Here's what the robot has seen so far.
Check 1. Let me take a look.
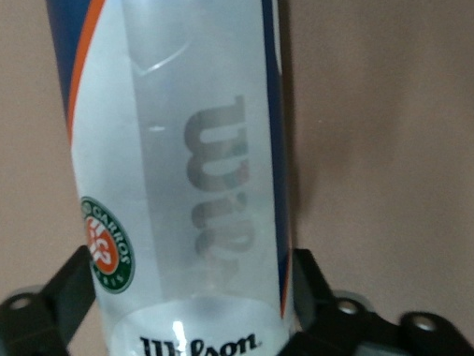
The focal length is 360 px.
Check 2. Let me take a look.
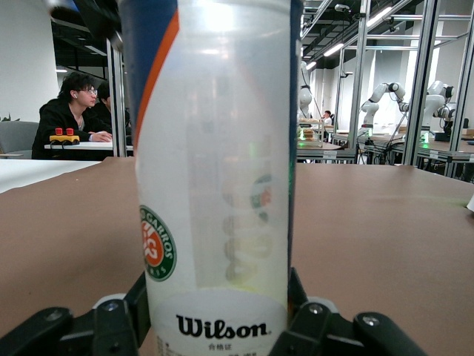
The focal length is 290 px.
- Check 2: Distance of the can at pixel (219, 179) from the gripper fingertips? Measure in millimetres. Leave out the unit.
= 90
